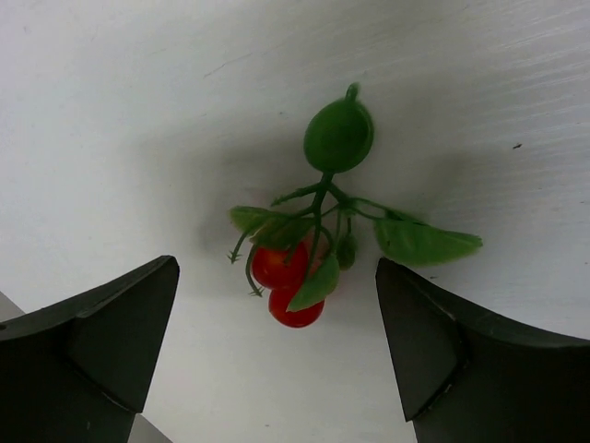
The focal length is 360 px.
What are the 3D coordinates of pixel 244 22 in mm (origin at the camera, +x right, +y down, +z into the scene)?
(-12, -58, 104)

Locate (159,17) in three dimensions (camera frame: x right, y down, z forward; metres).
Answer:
(-0.039, -0.063, 0.109)

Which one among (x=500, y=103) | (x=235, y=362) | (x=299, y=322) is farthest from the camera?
(x=235, y=362)

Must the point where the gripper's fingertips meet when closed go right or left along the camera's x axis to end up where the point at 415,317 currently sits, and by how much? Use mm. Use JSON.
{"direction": "right", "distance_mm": 42}

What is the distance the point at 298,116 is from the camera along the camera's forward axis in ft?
0.39

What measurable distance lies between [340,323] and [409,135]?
10.4 centimetres

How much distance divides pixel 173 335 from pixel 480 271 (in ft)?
0.62

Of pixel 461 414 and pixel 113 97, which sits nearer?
pixel 461 414

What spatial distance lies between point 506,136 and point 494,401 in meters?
0.07

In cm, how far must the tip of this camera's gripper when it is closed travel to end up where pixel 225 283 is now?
4.7

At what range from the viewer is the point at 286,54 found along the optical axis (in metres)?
0.11

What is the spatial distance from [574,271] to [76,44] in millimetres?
191

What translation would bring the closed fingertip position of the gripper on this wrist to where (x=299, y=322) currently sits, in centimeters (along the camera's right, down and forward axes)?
(1.0, 2.6, 1.0)

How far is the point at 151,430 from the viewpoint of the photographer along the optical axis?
1.324 ft

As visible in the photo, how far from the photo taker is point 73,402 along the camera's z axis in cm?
8.0

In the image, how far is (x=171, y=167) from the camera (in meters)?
0.15

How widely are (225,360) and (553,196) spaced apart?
20.5cm

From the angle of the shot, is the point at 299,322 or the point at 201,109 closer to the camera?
the point at 201,109

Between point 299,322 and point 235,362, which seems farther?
point 235,362

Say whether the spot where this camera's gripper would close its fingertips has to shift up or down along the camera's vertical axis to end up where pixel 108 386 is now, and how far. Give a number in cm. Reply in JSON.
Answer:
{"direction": "down", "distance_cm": 2.6}

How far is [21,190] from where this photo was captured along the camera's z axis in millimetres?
184

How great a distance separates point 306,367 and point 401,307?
12.2 cm

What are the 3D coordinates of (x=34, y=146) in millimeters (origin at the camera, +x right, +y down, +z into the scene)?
(-113, -35, 160)

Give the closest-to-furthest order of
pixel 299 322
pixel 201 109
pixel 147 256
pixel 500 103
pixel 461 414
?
pixel 461 414 < pixel 500 103 < pixel 201 109 < pixel 299 322 < pixel 147 256

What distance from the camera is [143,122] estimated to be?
0.14m

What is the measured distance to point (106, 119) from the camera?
0.14 meters

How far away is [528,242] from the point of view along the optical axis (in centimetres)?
12.5
